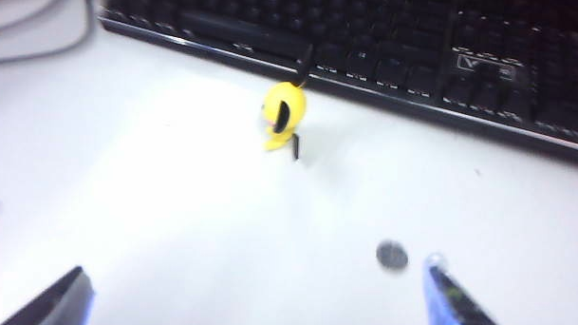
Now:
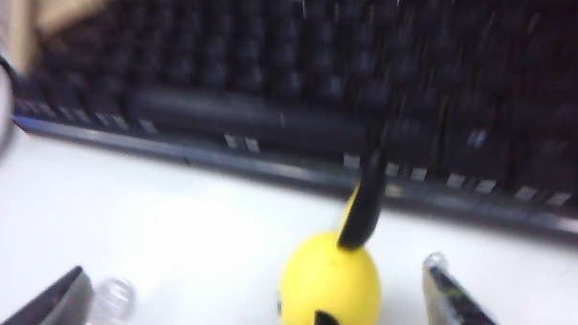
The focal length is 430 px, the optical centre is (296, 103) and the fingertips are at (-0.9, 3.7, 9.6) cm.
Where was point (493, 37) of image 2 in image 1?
[383, 9]
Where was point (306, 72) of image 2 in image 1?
[282, 13]
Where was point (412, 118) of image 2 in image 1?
[334, 43]
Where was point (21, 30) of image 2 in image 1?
out of view
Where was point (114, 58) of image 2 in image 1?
out of view
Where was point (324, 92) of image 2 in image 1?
[291, 25]
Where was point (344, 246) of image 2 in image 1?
[295, 84]
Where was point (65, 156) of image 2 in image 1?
[132, 46]
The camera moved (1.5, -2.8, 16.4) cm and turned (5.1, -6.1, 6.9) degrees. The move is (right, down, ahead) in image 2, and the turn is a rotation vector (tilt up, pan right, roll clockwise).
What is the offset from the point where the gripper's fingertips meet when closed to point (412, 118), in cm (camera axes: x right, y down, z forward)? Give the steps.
Same point in image 1: (334, 43)
Lens distortion: small
Without the rotation = (334, 43) rotated by (-5.1, 6.1, -6.9) degrees = (375, 74)
Parallax in y = 74 - 118 = -44 px
Pixels from centre = 74 - 103 = -29 px
Depth = (focal length * move down - pixels from centre * move ahead) / parallax = (430 * (-2.8) - (-29) * 16.4) / (-44) = (-1204 - (-475.6)) / (-44) = -728.4 / (-44) = 16.6 cm
Right of the camera = (x - centre x) * depth / focal length = (412 - 296) * 16.6 / 430 = 4.5 cm
Down from the camera = (y - centre y) * depth / focal length = (118 - 103) * 16.6 / 430 = 0.6 cm
Offset = (right, down, depth) - fingertips = (4.5, 0.6, 16.6) - (-0.9, 3.7, 9.6) = (5.4, -3.1, 7.0) cm
Between the fingers? no
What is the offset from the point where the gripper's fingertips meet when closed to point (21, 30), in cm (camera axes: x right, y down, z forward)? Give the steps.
Same point in image 1: out of view, so can't triangulate
Depth by eye: about 26.7 cm
Right of the camera: about -17.0 cm
Down from the camera: about -4.4 cm
Offset = (right, down, depth) - fingertips = (-17.0, -4.4, 26.7) - (-0.9, 3.7, 9.6) = (-16.1, -8.1, 17.1) cm
Between the fingers? no
